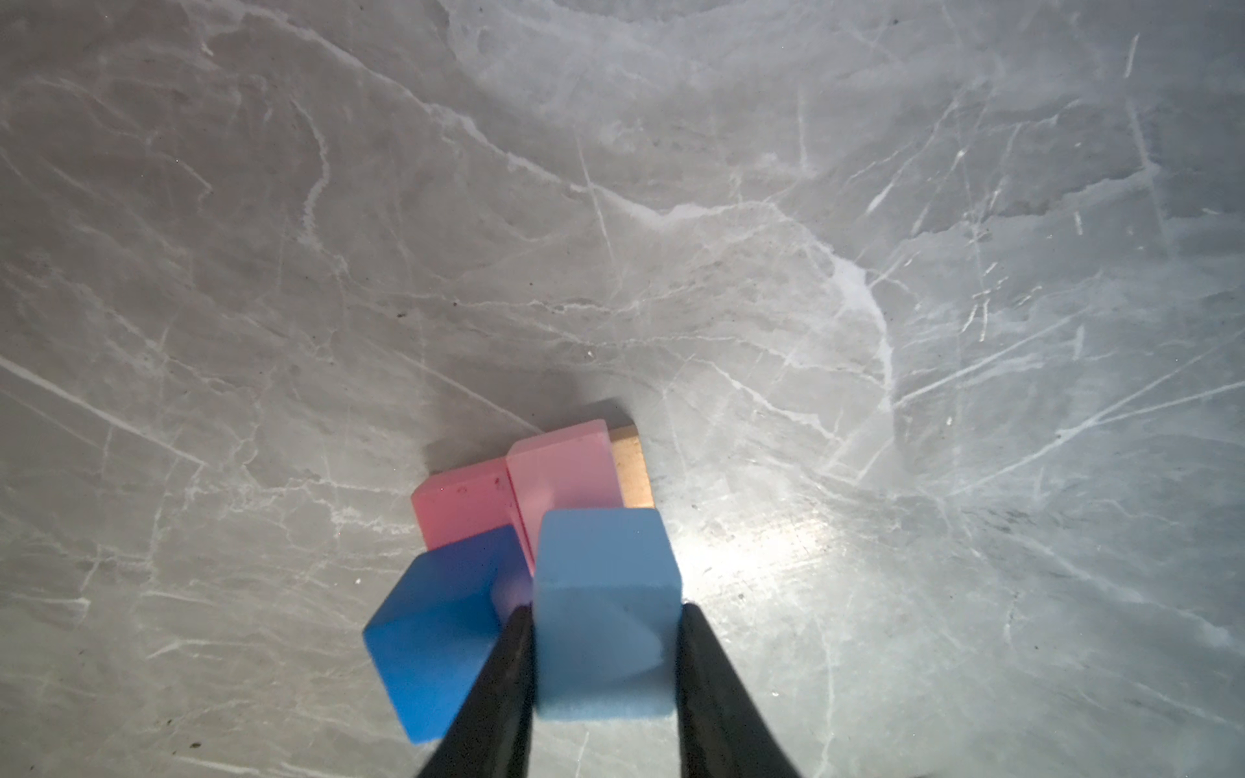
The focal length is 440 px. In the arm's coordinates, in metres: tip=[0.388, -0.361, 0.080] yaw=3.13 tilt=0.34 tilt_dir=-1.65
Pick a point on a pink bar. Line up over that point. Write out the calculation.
Pink bar: at (564, 474)
Where the gripper would land: (603, 633)
Error right in the image ≈ -0.010 m
Error up in the image ≈ 0.023 m
Image right, in the arm's axes = (cos(yaw), sin(yaw)) = (cos(3.13), sin(3.13)) = (-1.000, 0.012)
Image up, in the arm's axes = (-sin(yaw), cos(yaw)) = (-0.012, -1.000)
Move = error right × image right + error up × image up = -0.010 × (-1.000, 0.012) + 0.023 × (-0.012, -1.000) = (0.010, -0.023) m
New position = tip + move = (0.388, -0.361) + (0.010, -0.023) = (0.398, -0.384) m
Distance to move = √(0.010² + (-0.023)²) = 0.025 m
Already lined up (within 0.02 m)? 0.025 ≥ 0.02, so no
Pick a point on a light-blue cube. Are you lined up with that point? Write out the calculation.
Light-blue cube: at (607, 587)
Where the gripper would land: (603, 633)
Error right in the image ≈ 0.000 m
Error up in the image ≈ 0.014 m
Image right, in the arm's axes = (cos(yaw), sin(yaw)) = (cos(3.13), sin(3.13)) = (-1.000, 0.012)
Image up, in the arm's axes = (-sin(yaw), cos(yaw)) = (-0.012, -1.000)
Move = error right × image right + error up × image up = 0.000 × (-1.000, 0.012) + 0.014 × (-0.012, -1.000) = (0.000, -0.014) m
New position = tip + move = (0.388, -0.361) + (0.000, -0.014) = (0.388, -0.375) m
Distance to move = √(0.000² + (-0.014)²) = 0.014 m
Lined up (within 0.02 m)? 0.014 < 0.02, so yes
